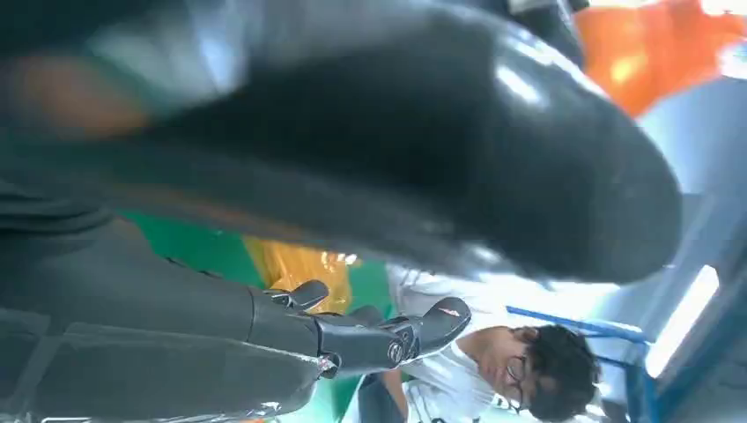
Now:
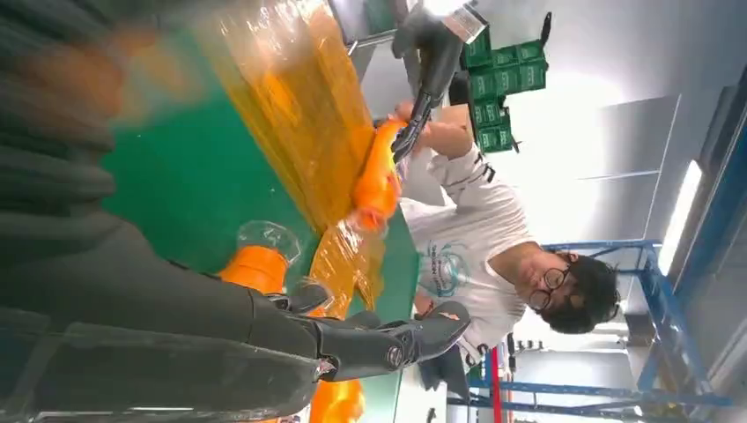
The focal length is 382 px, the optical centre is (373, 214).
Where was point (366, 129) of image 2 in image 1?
hidden
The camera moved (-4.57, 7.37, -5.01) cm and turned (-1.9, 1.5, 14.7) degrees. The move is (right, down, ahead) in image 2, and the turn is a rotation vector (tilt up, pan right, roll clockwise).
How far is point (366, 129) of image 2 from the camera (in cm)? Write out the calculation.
Match in image 1: hidden, so can't triangulate
Estimated depth ≈ 72.7 cm
